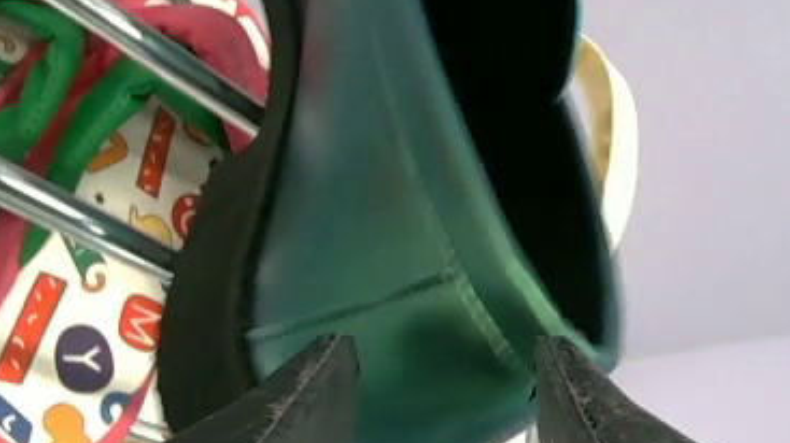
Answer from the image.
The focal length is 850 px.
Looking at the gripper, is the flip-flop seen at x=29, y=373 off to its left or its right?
Left
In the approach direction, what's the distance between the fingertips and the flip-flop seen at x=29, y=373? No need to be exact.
0.08m
